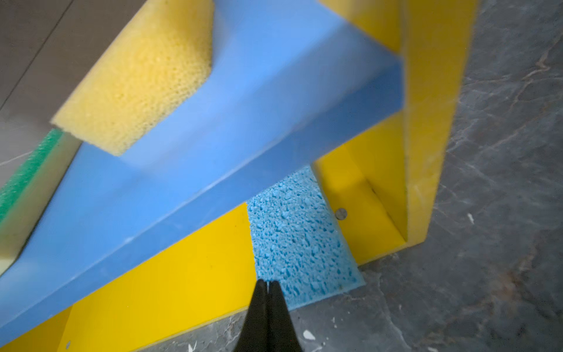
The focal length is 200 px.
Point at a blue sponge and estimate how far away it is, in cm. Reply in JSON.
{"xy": [303, 257], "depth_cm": 14.7}
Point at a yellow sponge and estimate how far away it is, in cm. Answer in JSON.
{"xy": [153, 67], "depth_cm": 7.4}
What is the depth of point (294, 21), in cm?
6.4
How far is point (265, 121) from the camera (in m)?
0.053
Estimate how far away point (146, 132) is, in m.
0.093
